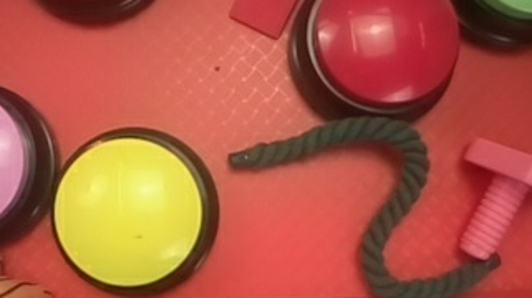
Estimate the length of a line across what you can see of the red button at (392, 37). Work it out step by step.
Real size ~ 7.5 cm
Edges: (310, 37), (458, 37)
Apparent size = 458 - 310 = 148 px
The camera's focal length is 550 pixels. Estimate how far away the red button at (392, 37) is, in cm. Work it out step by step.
Distance = focal length * real size / apparent size = 550 * 7.5 / 148 = 27.9 cm
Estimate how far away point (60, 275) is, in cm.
29.6
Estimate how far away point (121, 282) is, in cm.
26.7
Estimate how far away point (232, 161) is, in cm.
29.0
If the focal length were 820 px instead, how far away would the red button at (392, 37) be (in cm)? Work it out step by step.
Distance = focal length * real size / apparent size = 820 * 7.5 / 148 = 41.6 cm
